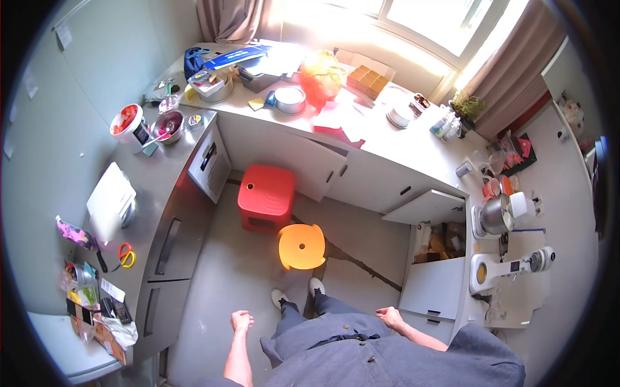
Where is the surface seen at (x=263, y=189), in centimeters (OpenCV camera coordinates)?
(-23.7, 0.9, 111.0)

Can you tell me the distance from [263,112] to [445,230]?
5.665 feet

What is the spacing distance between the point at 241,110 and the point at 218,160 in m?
0.408

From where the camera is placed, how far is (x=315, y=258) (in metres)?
1.044

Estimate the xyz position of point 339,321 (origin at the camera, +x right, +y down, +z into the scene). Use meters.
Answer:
(0.100, 0.390, 0.478)

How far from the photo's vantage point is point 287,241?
1.049 metres

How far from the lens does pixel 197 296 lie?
1169 mm

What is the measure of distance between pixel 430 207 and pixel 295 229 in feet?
3.204

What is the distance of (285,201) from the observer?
109.8cm

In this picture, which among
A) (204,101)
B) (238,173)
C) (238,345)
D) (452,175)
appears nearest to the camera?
(238,345)

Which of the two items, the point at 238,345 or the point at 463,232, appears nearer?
the point at 238,345

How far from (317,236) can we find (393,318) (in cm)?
63.7

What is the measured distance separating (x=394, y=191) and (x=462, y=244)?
2.906 ft

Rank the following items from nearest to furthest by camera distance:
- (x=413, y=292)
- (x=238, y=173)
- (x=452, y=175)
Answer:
(x=452, y=175) → (x=413, y=292) → (x=238, y=173)

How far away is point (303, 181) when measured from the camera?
1403 millimetres

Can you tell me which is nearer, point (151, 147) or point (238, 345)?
point (238, 345)

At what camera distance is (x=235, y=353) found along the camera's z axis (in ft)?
1.220

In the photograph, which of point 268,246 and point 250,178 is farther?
point 268,246

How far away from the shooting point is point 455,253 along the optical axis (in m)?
1.234

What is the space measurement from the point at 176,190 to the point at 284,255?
649 millimetres

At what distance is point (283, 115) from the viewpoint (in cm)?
97.6

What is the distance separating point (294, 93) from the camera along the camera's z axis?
91.6cm

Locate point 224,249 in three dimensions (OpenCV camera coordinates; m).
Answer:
(-0.615, 0.469, 1.374)
